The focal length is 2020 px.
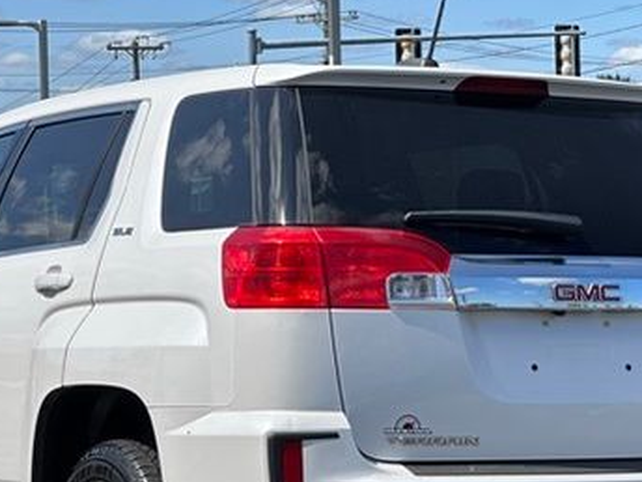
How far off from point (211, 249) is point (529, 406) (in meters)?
0.96

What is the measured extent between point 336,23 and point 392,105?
94.7 ft

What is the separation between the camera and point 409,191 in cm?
554

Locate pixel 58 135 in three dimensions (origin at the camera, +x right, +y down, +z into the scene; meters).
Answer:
(-0.87, -0.35, 6.69)

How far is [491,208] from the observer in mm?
5619

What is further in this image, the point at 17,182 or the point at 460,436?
the point at 17,182

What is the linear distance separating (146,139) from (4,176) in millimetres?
949

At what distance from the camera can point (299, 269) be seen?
5.32 meters

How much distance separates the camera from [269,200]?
547 cm

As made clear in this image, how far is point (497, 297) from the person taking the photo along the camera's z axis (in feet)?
17.7

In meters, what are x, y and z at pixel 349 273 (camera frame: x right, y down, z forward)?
(0.08, 0.09, 5.33)

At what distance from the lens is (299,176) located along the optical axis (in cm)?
547

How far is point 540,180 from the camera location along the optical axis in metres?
5.76

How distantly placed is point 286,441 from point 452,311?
57cm

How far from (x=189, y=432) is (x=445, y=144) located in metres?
1.09

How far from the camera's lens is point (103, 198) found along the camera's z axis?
6.21m

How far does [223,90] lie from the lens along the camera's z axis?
231 inches

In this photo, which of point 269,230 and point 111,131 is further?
point 111,131

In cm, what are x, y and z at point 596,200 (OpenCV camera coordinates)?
(79, -11, 579)

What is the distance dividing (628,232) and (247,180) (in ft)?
3.63
